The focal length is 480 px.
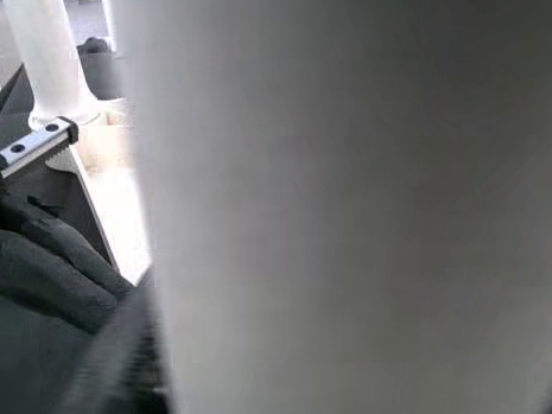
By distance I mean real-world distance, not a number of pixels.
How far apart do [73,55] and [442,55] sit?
398 millimetres

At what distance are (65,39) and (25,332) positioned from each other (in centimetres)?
25.8

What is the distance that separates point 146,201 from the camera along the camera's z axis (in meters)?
0.063

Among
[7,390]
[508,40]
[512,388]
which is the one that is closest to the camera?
[508,40]

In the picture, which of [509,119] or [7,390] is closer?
[509,119]

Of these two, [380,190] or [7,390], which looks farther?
[7,390]

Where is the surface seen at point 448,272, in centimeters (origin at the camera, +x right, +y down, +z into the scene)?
(1.9, 0.7, 5.5)

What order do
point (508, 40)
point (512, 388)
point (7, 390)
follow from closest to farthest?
1. point (508, 40)
2. point (512, 388)
3. point (7, 390)

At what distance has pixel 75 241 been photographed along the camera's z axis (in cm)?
19.0

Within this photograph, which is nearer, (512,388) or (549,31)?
(549,31)

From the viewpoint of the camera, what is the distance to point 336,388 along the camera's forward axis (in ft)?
0.217

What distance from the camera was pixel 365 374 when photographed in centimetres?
6.4

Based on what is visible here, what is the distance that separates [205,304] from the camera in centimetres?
6.4

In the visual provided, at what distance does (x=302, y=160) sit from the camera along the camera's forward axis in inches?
2.03

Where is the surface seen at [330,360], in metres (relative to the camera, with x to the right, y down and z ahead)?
(0.007, 0.020, 0.063)

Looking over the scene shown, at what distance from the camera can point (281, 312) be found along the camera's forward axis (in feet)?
0.200

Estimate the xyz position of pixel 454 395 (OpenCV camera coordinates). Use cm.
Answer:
(2.4, 2.5, 6.5)

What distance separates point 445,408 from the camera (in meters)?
0.067

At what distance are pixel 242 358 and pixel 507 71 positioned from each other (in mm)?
48

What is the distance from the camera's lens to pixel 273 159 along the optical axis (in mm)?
52
